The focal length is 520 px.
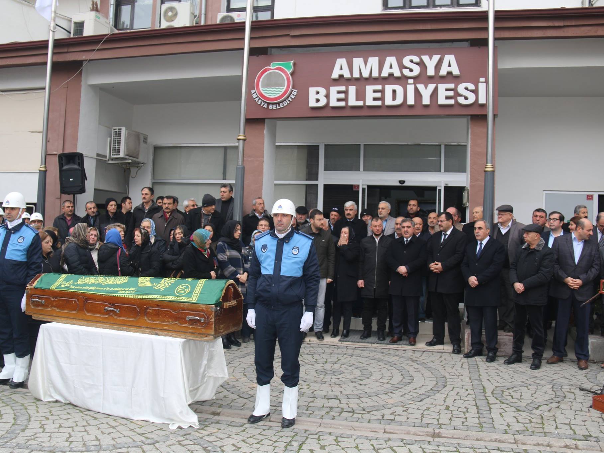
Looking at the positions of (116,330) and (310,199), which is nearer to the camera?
(116,330)

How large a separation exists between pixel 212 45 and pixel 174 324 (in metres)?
6.87

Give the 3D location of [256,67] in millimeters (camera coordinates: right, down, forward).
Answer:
(-873, -3031, 9993)

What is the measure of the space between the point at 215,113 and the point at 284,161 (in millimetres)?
2170

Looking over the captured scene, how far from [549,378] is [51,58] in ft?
34.8

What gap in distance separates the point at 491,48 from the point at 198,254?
226 inches

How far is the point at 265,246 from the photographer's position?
16.5 feet

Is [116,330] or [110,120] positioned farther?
[110,120]

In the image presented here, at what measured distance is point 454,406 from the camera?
5.37m

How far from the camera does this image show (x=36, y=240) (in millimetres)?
6061

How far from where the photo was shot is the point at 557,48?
9.33 metres

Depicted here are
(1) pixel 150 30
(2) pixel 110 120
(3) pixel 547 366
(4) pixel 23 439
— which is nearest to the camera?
(4) pixel 23 439

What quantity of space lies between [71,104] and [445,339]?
9010 millimetres

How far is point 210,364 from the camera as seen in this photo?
5421mm

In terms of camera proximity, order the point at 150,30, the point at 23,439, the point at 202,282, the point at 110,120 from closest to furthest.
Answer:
the point at 23,439 < the point at 202,282 < the point at 150,30 < the point at 110,120

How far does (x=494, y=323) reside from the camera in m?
7.23

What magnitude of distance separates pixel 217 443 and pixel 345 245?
4366mm

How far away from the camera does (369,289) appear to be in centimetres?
812

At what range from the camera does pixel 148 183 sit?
12986 mm

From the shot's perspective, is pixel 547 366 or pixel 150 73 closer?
pixel 547 366

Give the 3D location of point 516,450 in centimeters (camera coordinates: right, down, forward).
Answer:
(179, 187, 440)

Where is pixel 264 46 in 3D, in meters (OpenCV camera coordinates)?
(-0.70, -3.40, 9.86)

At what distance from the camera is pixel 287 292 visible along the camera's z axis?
15.8ft
